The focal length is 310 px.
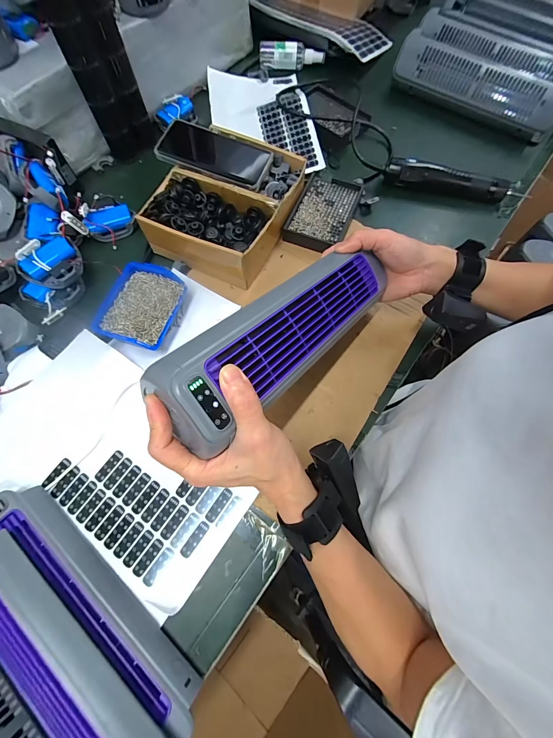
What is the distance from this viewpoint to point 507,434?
0.636 ft

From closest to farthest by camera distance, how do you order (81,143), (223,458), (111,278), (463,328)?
(223,458)
(463,328)
(111,278)
(81,143)

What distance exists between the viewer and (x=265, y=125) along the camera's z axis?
57.2 centimetres

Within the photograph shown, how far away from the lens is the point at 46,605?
0.293 meters

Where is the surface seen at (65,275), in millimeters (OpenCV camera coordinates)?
(-285, -126, 413)

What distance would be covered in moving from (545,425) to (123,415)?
1.323 feet

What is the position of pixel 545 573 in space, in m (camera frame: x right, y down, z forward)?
(0.129, 0.098, 0.147)

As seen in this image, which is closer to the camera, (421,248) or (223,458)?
(223,458)

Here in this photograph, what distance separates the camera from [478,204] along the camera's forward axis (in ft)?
1.690

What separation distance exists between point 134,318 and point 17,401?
0.545ft

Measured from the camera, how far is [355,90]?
0.596 metres

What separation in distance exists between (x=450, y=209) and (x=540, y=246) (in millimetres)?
232

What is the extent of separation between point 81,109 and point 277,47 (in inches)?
16.37

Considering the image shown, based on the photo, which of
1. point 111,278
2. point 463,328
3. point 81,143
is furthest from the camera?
point 81,143

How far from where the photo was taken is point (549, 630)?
140 mm

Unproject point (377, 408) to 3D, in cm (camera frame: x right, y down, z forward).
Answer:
(12.8, 5.1, 38.9)

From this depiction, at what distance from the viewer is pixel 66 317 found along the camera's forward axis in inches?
17.17

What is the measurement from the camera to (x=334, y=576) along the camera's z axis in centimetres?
25.2

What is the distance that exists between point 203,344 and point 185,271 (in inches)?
10.88

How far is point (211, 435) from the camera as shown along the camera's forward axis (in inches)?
8.43

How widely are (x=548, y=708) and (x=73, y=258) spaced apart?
0.589m

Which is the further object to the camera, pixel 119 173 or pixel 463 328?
pixel 119 173

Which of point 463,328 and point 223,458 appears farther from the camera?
point 463,328
